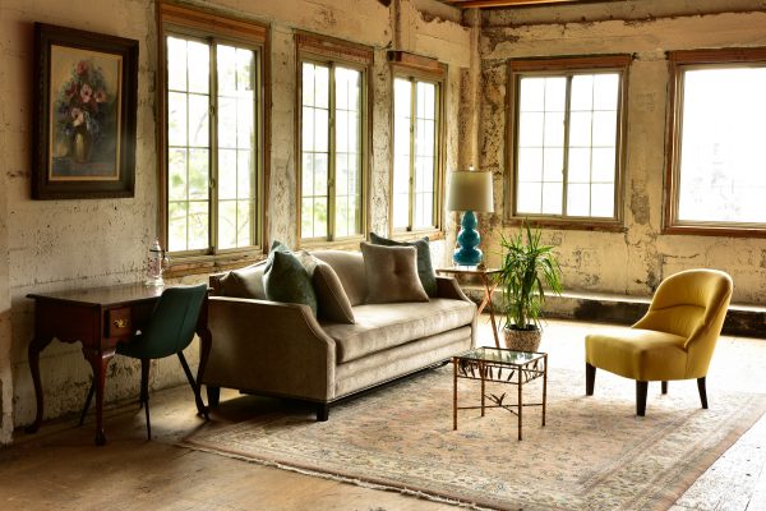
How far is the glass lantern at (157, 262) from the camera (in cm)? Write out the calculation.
Endpoints: (157, 238), (152, 286)
Real span ≈ 30.8 cm
Span in the image = √((157 - 152)² + (286 - 238)²) = 48 px
Focal length ≈ 980 px
Distance = focal length · real span / span in the image = 980 · 30.8 / 48 = 628.8 cm
